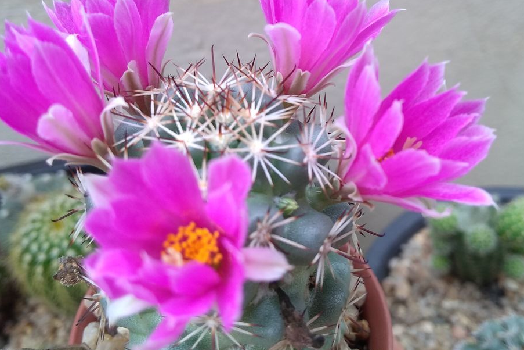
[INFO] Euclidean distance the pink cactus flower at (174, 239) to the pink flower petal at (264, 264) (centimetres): 1.9
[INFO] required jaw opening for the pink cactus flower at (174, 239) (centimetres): 3.5
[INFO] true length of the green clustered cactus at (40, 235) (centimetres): 5.3
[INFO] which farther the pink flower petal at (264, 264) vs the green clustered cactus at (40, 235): green clustered cactus
